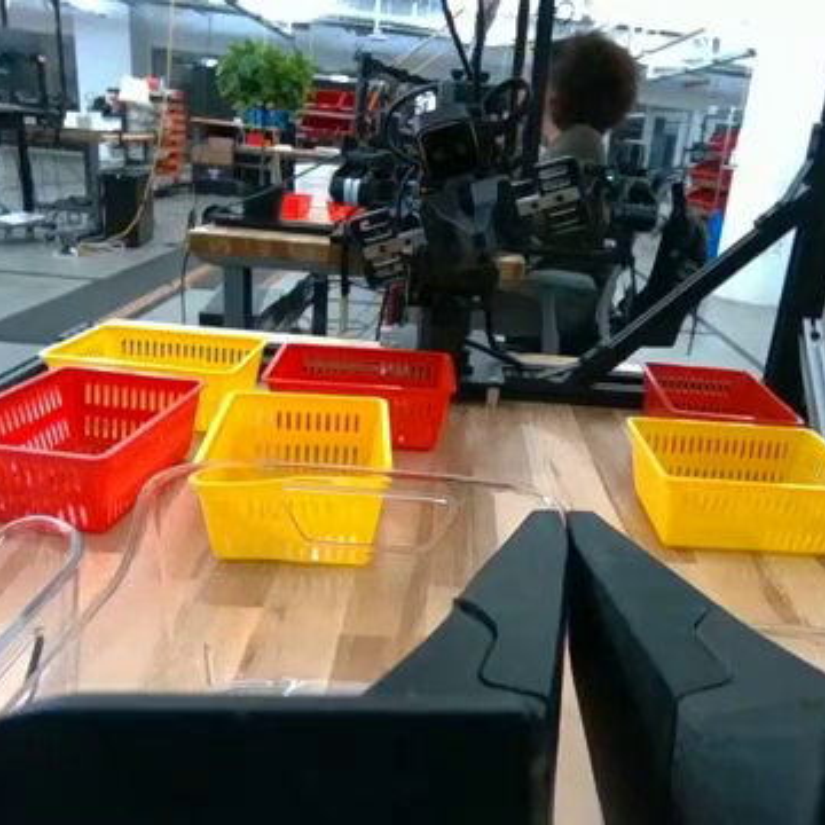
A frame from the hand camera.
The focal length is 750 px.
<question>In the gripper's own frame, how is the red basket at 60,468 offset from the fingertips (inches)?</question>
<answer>Go 11 inches left, 5 inches down and 12 inches forward.</answer>
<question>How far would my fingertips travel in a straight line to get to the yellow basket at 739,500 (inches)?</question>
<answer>Something like 16 inches.</answer>
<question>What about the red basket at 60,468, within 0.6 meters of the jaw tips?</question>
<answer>yes</answer>
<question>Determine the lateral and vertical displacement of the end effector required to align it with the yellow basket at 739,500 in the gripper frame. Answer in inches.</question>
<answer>Go 6 inches right and 7 inches down.</answer>
